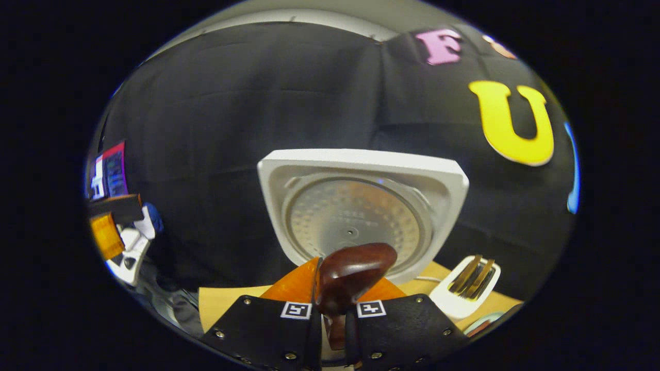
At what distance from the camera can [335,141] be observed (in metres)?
0.688

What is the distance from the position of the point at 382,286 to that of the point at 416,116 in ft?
1.855

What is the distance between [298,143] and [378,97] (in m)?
0.433

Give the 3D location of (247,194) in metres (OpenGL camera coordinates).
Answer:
(-0.374, -0.031, -0.673)

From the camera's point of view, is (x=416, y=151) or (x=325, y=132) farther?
(x=325, y=132)

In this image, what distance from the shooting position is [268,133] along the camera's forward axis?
662mm

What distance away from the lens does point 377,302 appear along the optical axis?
68 mm

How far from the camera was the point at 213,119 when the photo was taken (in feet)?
1.663

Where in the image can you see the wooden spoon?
(353, 270)

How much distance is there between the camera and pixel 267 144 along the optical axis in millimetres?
674

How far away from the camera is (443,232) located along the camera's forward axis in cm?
13.3

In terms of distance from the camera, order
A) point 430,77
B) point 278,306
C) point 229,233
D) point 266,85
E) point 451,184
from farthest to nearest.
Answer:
point 229,233, point 266,85, point 430,77, point 451,184, point 278,306

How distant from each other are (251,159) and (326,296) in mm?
714

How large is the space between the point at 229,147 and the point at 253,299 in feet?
2.303

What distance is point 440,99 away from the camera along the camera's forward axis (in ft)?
1.246

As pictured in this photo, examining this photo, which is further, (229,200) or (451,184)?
(229,200)

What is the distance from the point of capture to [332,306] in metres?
0.064

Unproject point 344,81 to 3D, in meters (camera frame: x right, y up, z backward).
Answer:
(0.059, 0.556, -0.613)
